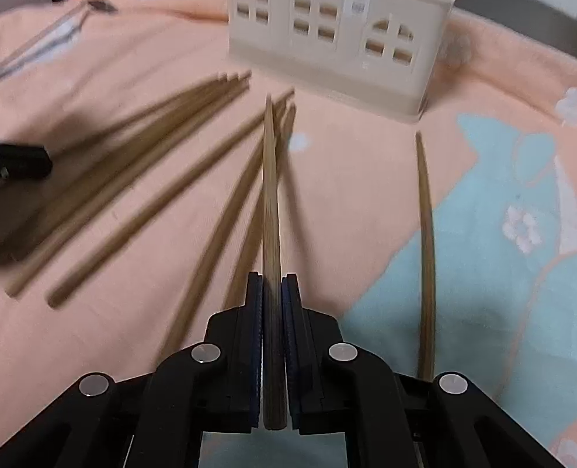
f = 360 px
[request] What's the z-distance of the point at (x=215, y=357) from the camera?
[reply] 7.4 cm.
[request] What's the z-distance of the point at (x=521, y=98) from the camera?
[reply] 29.9 cm.
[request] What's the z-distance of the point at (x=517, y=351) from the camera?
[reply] 15.7 cm.
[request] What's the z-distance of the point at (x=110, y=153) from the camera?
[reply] 22.1 cm.
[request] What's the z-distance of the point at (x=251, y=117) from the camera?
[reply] 25.5 cm.
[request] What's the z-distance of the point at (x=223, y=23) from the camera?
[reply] 36.2 cm.
